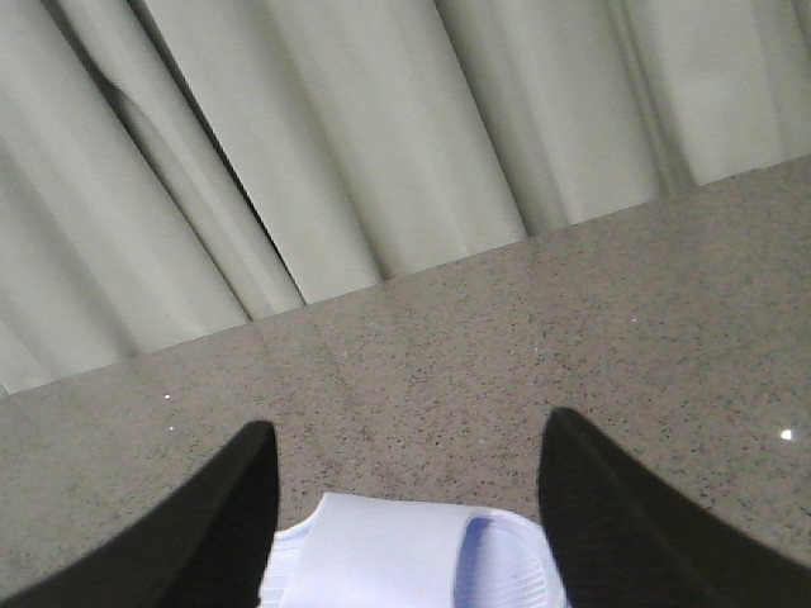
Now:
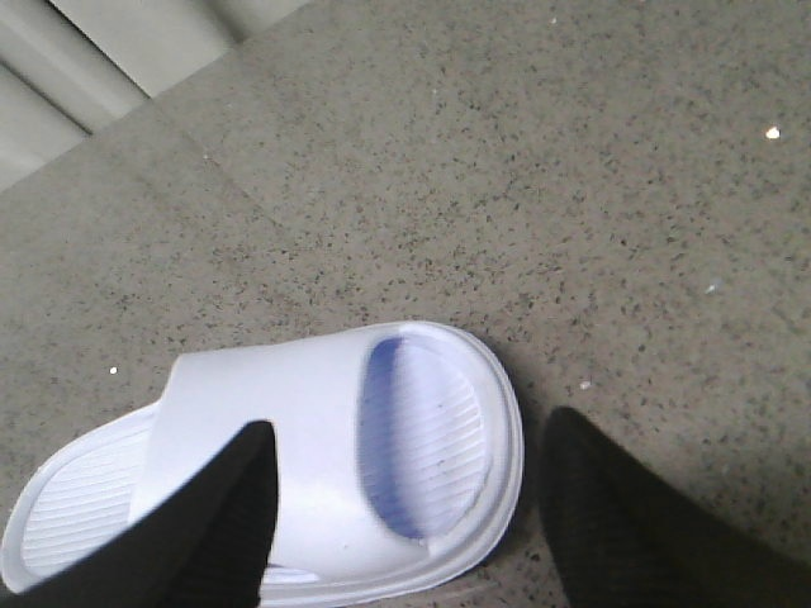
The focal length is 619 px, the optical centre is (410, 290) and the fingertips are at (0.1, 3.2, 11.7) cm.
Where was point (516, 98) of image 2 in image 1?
[599, 368]
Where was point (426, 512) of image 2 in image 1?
out of view
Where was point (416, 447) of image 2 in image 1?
[490, 605]
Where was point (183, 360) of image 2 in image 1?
[329, 495]
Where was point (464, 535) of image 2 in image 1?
out of view
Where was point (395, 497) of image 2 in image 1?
out of view
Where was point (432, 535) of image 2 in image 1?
out of view
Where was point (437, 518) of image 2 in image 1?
out of view
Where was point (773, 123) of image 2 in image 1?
[788, 428]
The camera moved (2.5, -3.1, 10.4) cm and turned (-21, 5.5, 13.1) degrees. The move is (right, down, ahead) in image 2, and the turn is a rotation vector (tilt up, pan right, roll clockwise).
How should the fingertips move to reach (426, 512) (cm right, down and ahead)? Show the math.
Match in image 1: out of view, so can't triangulate
Depth ≈ 19.7 cm
Right of the camera = (x - centre x) × depth / focal length = (426 - 410) × 19.7 / 619 = 0.5 cm
Down from the camera = (y - centre y) × depth / focal length = (512 - 290) × 19.7 / 619 = 7.1 cm
Offset = (right, down, depth) - fingertips = (0.5, 7.1, 19.7) - (0.1, 3.2, 11.7) = (0.4, 3.9, 8.0) cm
Between the fingers? no
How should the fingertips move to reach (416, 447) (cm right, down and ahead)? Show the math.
Match in image 1: (490, 605)
Lens distortion: small
With the camera's turn undone = (490, 605) rotated by (21, -5.5, -13.1) degrees = (462, 338)
Disparity in y = 338 - 447 = -109 px
Pixels from centre = 338 - 290 = 48 px
Depth = (focal length × move down - pixels from centre × move ahead) / disparity = (619 × (-3.1) - 48 × 10.4) / (-109) = (-1918.9 - 499.2) / (-109) = -2418.1 / (-109) = 22.2 cm
Right of the camera = (x - centre x) × depth / focal length = (416 - 410) × 22.2 / 619 = 0.2 cm
Down from the camera = (y - centre y) × depth / focal length = (447 - 290) × 22.2 / 619 = 5.6 cm
Offset = (right, down, depth) - fingertips = (0.2, 5.6, 22.2) - (0.1, 3.2, 11.7) = (0.1, 2.4, 10.5) cm
Between the fingers? no
